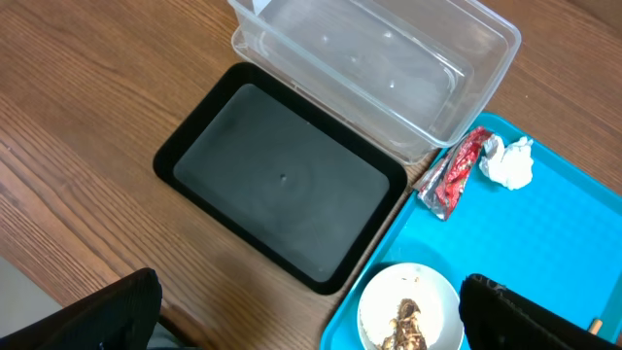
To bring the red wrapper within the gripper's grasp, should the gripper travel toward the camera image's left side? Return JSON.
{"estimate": "no"}

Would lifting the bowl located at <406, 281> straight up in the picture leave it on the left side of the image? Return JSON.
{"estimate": "no"}

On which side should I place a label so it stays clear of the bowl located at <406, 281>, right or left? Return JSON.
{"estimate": "left"}

